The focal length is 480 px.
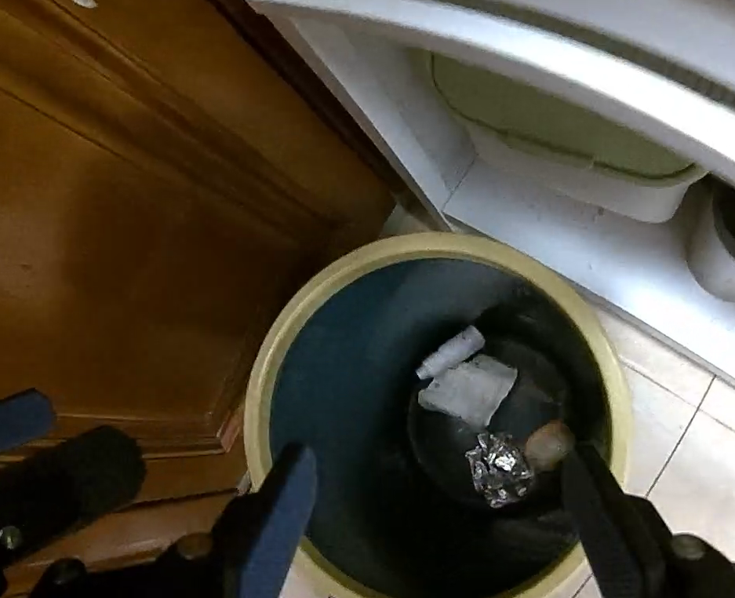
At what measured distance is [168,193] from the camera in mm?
282

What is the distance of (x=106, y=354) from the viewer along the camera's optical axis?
0.296 m

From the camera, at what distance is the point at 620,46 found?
9.7cm

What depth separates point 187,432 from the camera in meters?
0.400

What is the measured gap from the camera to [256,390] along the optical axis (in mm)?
310

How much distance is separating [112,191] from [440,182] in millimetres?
258

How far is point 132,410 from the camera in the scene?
0.336m

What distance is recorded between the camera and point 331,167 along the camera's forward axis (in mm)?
387

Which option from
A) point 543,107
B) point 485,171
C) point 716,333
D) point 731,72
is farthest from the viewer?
point 485,171

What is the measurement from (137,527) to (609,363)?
419 mm

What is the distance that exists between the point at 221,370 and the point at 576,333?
11.49 inches

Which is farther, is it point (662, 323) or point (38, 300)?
point (662, 323)

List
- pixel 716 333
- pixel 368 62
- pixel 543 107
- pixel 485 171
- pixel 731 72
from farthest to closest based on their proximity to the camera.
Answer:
1. pixel 485 171
2. pixel 716 333
3. pixel 368 62
4. pixel 543 107
5. pixel 731 72

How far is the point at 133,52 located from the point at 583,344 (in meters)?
0.295

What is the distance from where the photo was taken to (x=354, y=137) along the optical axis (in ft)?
1.269

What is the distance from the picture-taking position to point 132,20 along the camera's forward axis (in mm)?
197

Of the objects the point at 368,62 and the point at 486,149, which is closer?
the point at 368,62

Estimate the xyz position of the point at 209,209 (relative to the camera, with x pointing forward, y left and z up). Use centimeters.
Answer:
(31.6, 11.0, 6.1)

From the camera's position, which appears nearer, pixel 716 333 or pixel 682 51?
pixel 682 51

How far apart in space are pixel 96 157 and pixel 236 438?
1.054 ft

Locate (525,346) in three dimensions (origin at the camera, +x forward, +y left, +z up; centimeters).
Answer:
(43.9, -15.0, -4.5)

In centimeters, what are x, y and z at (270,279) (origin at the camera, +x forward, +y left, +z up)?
(40.5, 8.3, 1.7)

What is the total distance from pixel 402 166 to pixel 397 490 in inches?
11.26
